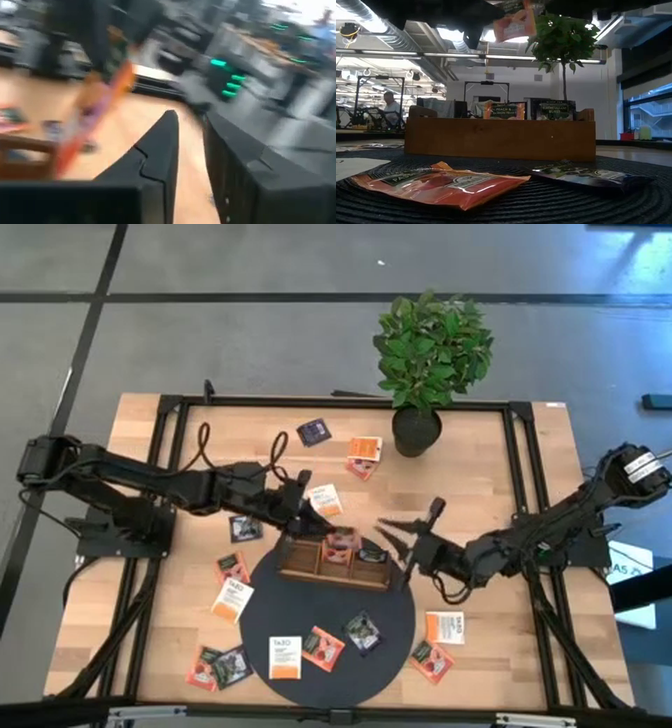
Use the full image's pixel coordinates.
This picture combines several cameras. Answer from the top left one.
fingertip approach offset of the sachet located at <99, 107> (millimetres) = 35
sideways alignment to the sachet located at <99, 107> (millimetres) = left by 42
